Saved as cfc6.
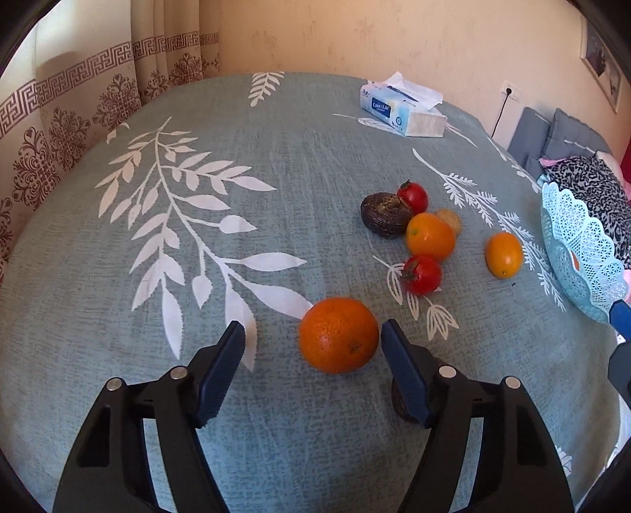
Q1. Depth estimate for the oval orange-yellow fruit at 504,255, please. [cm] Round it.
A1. 15 centimeters

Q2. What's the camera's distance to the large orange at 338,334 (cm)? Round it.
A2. 10 centimeters

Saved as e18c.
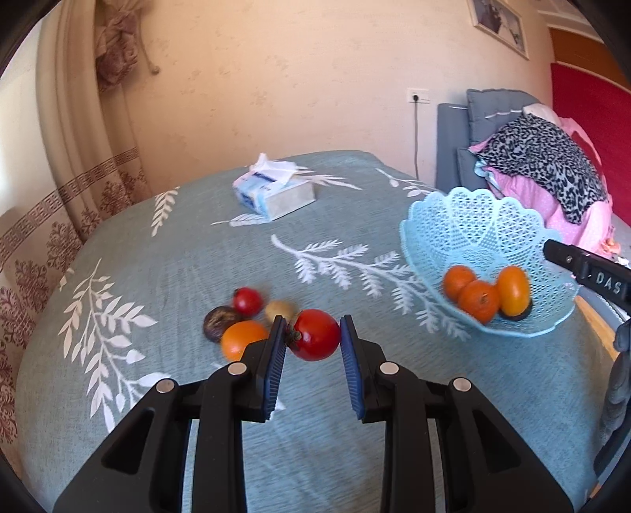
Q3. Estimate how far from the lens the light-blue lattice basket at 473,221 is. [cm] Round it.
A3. 27 centimeters

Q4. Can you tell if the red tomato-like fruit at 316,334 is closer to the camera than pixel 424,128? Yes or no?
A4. yes

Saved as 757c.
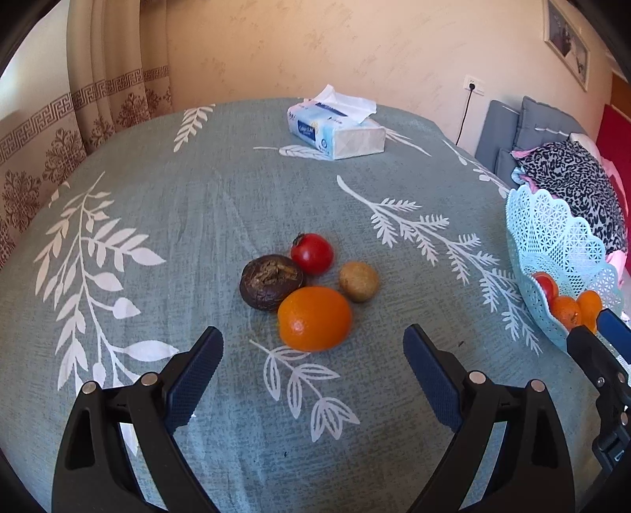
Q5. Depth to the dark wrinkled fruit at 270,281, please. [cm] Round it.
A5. 14 centimeters

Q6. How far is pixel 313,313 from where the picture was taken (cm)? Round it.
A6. 12 centimeters

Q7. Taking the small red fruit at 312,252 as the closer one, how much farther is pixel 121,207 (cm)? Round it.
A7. 5 centimeters

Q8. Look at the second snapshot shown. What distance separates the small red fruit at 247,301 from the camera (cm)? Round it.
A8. 23 centimeters

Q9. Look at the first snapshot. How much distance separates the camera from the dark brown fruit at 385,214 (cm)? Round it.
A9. 17 centimeters

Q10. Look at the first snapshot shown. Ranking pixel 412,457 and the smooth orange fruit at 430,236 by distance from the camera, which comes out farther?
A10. the smooth orange fruit at 430,236

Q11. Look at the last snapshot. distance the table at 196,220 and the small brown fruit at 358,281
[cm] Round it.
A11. 15 centimeters

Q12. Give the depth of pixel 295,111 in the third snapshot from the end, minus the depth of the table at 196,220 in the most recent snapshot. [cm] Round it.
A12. 11 centimeters

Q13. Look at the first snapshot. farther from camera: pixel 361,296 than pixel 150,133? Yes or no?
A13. no

